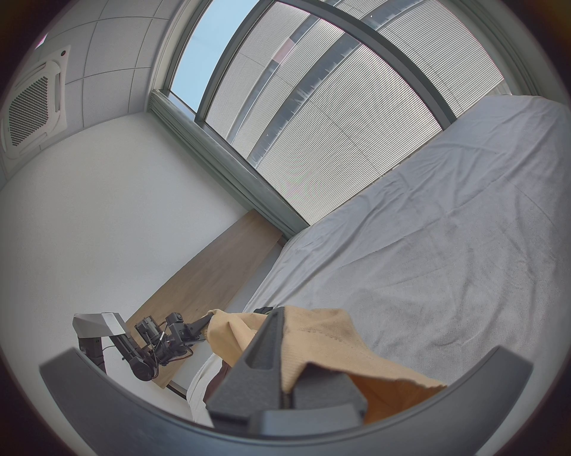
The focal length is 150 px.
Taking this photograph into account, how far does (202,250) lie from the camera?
39.90 inches

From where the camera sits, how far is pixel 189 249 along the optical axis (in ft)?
3.320

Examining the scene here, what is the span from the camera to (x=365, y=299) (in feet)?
1.113

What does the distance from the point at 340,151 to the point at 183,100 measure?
6.440 feet

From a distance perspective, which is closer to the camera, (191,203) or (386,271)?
(386,271)

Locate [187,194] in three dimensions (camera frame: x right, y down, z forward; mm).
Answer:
(-873, -305, 1216)

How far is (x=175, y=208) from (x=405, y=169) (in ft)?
5.255

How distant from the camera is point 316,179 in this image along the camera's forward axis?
1220 mm

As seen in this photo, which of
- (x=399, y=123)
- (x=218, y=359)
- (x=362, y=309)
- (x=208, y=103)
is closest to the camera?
(x=362, y=309)

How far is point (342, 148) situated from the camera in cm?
101.2

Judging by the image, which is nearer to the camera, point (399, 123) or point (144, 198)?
point (399, 123)

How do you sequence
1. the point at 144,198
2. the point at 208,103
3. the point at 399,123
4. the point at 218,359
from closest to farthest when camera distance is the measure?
the point at 218,359, the point at 399,123, the point at 144,198, the point at 208,103

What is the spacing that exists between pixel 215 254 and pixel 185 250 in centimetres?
22.6

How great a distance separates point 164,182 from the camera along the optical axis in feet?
3.656

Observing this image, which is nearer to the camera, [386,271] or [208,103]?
[386,271]

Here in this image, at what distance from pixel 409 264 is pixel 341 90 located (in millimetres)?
1152

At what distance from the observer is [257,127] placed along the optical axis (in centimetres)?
119.6

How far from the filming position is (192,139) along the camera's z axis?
4.176ft

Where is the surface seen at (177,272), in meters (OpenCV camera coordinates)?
(-0.693, 0.287, 0.842)

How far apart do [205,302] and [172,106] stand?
6.424 ft

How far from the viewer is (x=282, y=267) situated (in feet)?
3.354

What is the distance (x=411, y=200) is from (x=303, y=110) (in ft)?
3.255

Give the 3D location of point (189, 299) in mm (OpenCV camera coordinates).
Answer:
(-586, 440, 803)
